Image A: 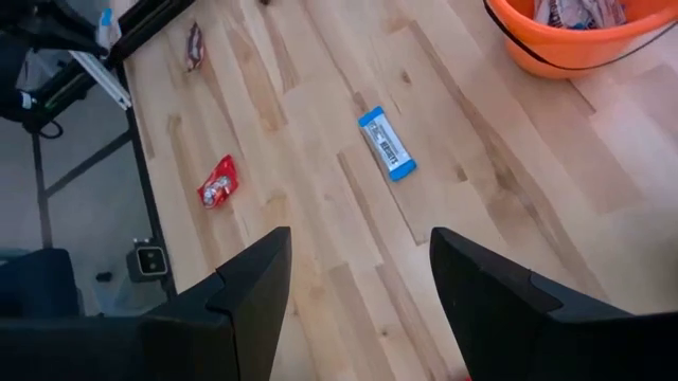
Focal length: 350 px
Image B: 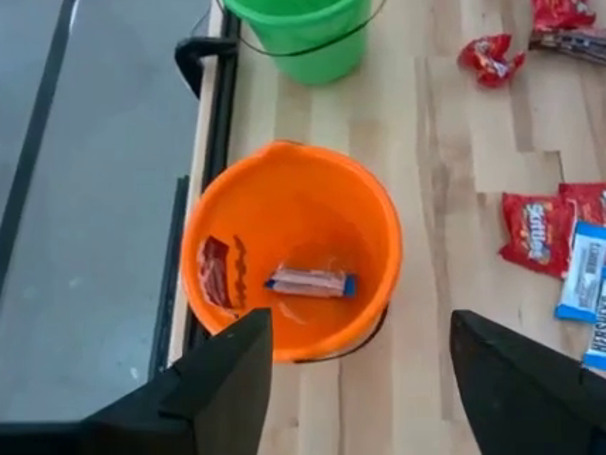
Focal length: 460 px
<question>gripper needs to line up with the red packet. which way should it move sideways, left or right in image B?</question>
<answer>Right</answer>
